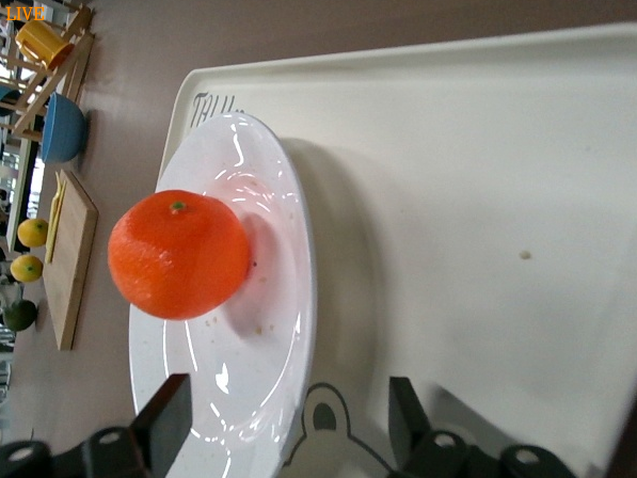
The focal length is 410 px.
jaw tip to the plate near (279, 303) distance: 6.2 cm.
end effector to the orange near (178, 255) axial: 4.3 cm.
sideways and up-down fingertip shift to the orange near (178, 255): Left by 5.7 cm / up by 4.8 cm.
